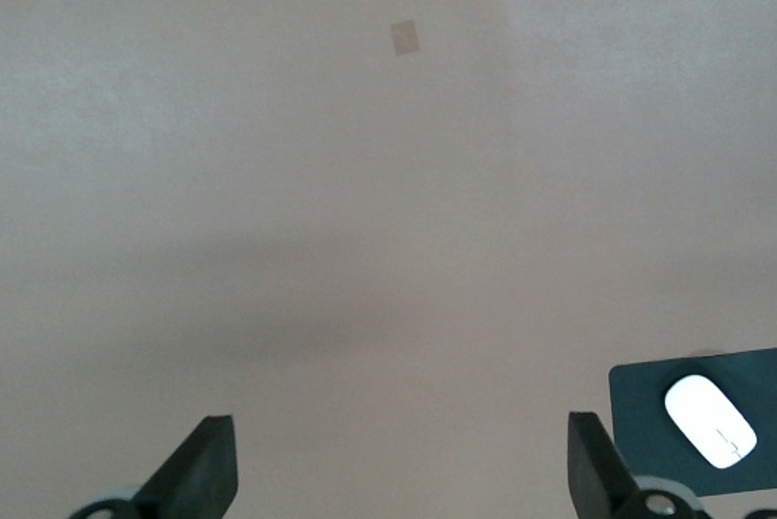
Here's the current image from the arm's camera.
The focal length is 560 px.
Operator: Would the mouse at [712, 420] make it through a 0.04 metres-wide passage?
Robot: no
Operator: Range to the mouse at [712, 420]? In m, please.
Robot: 0.576 metres
